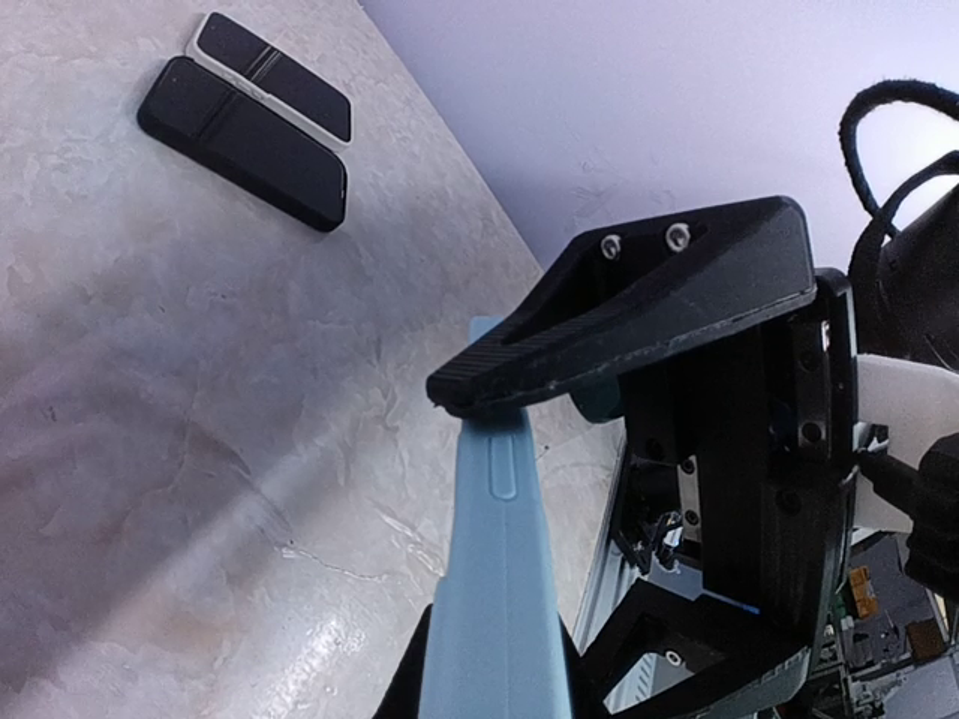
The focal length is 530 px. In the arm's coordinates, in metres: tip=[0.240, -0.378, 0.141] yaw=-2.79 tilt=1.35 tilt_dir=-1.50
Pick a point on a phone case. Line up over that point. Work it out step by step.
Phone case: pixel (191, 111)
Where the gripper would land: (211, 661)
Gap right in the image ≈ -0.122 m
Gap up in the image ≈ 0.250 m
Image right, in the arm's axes = (cos(yaw), sin(yaw)) = (cos(-2.79), sin(-2.79)) = (-0.939, -0.344)
Image up, in the arm's axes = (-sin(yaw), cos(yaw)) = (0.344, -0.939)
Move = gap right * image right + gap up * image up = -0.122 * (-0.939, -0.344) + 0.250 * (0.344, -0.939) = (0.201, -0.193) m
Target = tip + move = (0.240, -0.378) + (0.201, -0.193) = (0.441, -0.571) m
Length of the move = sqrt(0.201^2 + (-0.193)^2) = 0.279 m
Lined up to begin with (within 0.02 m)? 0.279 >= 0.02, so no
